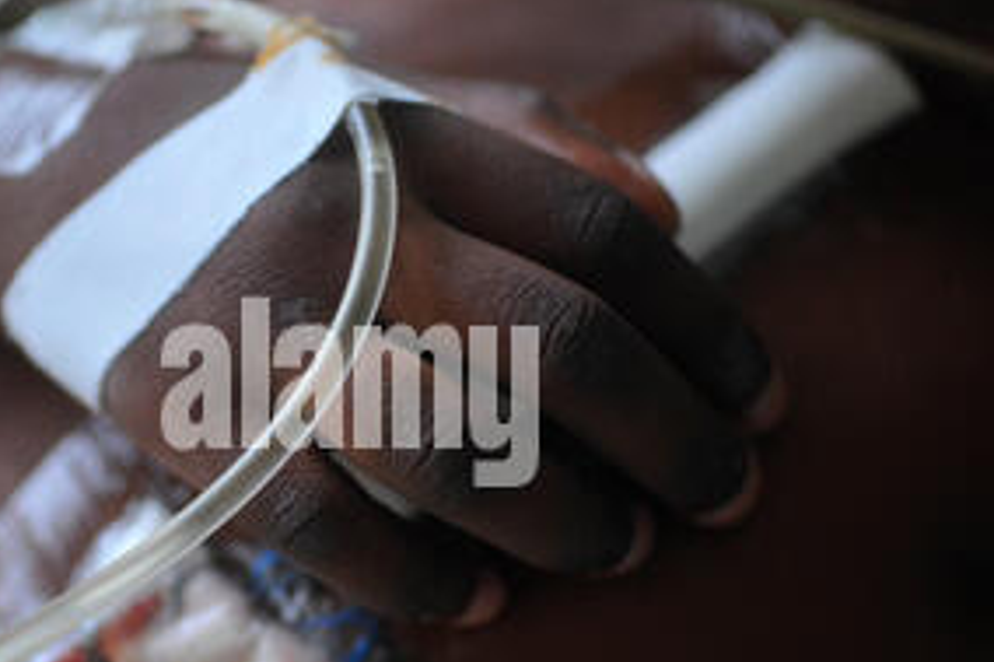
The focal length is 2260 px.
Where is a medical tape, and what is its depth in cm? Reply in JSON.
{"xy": [176, 211], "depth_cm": 39.0}
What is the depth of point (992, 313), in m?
0.430
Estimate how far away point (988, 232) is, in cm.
43.4
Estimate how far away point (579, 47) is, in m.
0.446
